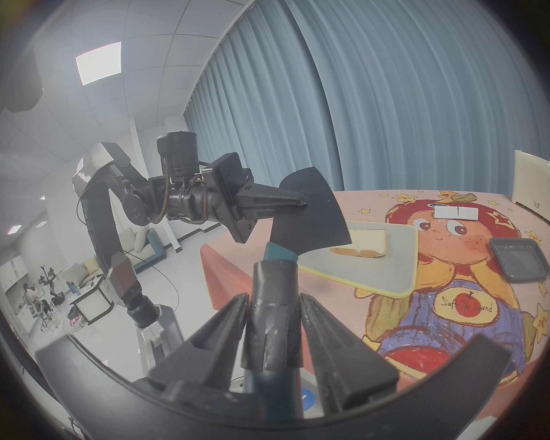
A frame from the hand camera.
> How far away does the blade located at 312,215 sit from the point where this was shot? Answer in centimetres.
It's roughly 14.3 cm from the lens.
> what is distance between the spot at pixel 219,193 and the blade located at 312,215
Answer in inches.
Around 3.8 in, point to point.
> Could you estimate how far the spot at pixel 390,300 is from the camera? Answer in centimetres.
It's 14.4 cm away.
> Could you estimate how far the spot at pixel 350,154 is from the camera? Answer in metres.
I'd estimate 0.947 m.
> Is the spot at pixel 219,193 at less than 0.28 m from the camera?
yes
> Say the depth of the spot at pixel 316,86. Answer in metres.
The camera is 0.863 m from the spot at pixel 316,86.
